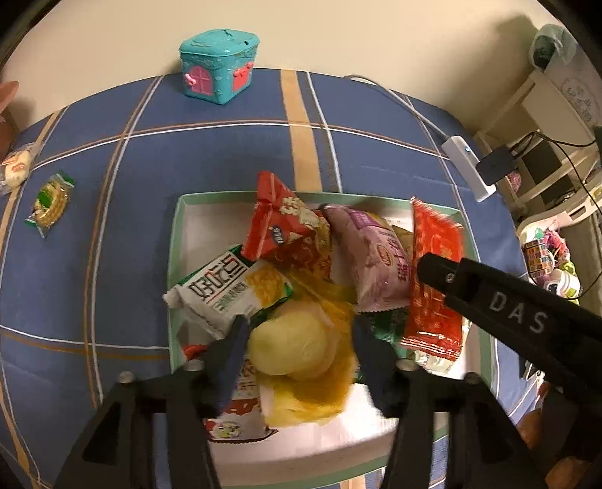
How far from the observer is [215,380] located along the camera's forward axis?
0.226 feet

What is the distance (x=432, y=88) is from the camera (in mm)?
354

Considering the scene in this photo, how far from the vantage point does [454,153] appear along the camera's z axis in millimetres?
311

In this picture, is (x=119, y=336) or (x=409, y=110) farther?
(x=409, y=110)

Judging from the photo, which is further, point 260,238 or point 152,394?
point 260,238

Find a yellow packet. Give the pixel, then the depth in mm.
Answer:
(319, 392), 125 mm

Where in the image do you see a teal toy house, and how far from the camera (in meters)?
(218, 66), 0.192 meters

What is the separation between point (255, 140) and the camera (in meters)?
0.232

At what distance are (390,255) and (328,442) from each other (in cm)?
15.8

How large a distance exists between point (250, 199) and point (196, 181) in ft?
0.213

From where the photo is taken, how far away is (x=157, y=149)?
203 mm

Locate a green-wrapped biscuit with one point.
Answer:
(50, 204)

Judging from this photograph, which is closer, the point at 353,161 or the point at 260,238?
the point at 260,238

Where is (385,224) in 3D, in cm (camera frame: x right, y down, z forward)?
(6.6, -1.6, 17.8)

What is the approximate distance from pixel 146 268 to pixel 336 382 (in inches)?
6.53

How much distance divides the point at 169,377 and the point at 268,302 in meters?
0.082

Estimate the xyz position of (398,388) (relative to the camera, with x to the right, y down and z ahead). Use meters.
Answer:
(0.035, 0.050, 0.067)

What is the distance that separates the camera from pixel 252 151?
22.5 centimetres

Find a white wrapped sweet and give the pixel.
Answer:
[16,168]

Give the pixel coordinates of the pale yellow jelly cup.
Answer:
[292,346]

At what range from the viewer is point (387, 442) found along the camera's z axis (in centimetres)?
14.8

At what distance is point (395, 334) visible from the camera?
5.75 inches
